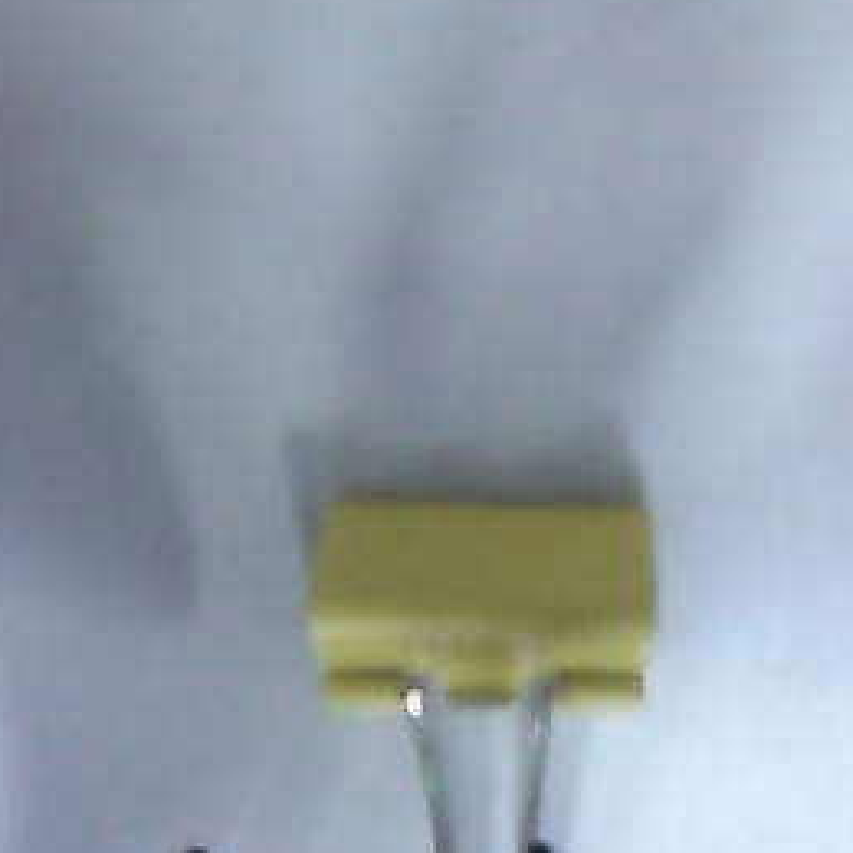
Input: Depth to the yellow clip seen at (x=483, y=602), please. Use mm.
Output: 110 mm
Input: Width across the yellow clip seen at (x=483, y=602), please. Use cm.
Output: 1.6 cm
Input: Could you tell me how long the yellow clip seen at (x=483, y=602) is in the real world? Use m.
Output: 0.025 m
